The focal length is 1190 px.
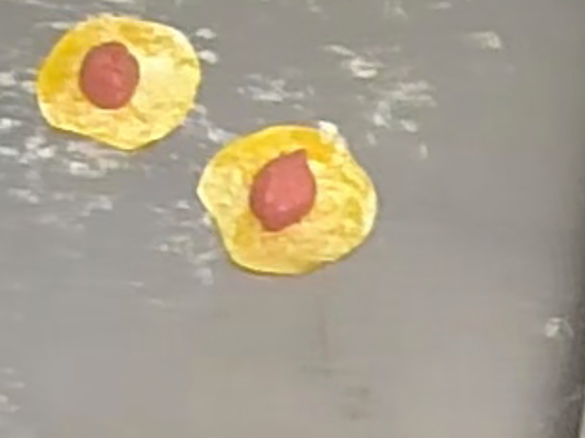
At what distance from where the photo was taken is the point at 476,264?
597mm

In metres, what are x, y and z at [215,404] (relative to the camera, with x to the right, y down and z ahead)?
(-0.036, 0.085, 0.547)

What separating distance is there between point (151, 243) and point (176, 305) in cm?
3.7

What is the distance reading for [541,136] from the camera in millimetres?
639

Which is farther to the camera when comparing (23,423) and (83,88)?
(83,88)

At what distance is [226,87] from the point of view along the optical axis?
2.116ft

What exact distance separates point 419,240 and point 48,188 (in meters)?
0.189

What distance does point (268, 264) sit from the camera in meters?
0.589

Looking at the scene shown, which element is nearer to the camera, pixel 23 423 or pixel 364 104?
pixel 23 423

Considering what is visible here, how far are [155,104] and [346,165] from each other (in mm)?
107

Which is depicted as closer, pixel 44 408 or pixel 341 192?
pixel 44 408

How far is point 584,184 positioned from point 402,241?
0.332 feet

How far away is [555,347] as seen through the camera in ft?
1.887

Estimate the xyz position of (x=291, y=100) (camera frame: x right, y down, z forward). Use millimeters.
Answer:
(-1, -63, 640)

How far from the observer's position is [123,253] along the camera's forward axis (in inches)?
23.11

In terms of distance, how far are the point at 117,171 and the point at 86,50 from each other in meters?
0.079

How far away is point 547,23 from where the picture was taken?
0.671m

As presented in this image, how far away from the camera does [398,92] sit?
0.648 metres

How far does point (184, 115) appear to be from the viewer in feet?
2.082

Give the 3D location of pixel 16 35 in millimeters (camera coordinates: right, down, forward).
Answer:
(-151, -101, 651)

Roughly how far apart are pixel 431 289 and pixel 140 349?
5.69 inches
